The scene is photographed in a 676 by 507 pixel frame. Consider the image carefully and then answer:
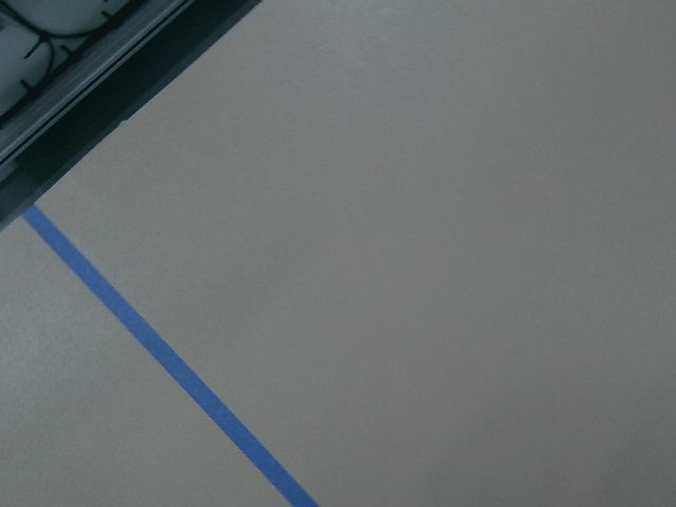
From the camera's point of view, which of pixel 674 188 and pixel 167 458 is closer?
pixel 167 458

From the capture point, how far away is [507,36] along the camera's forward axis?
32.2 cm

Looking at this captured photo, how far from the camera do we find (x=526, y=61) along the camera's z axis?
0.320m

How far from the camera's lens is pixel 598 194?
30.6 cm

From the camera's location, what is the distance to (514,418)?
283mm

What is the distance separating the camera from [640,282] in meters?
0.297

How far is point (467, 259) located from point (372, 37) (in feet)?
0.516

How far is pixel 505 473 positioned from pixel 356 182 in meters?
0.191

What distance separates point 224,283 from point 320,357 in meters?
0.072

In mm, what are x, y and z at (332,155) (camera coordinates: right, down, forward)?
(-4, -63, 307)

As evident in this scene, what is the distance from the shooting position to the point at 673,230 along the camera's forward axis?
30.2cm

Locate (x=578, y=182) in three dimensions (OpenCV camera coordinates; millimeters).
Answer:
(150, -46, 307)

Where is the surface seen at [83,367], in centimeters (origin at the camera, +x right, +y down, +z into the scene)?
(-14.6, 6.4, 28.2)

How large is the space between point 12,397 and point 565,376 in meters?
0.320

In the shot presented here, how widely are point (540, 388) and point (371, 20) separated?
254 millimetres

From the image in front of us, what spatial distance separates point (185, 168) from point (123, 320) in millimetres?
99

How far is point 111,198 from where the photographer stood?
29.8cm

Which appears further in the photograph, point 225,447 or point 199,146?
point 199,146

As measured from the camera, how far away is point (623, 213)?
0.304 meters

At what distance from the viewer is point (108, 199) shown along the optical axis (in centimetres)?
29.8
